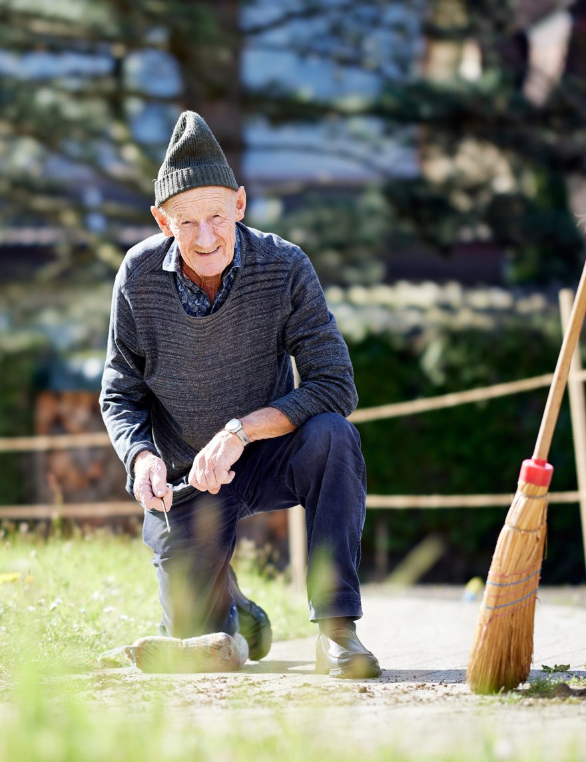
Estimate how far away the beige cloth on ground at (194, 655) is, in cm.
503.9
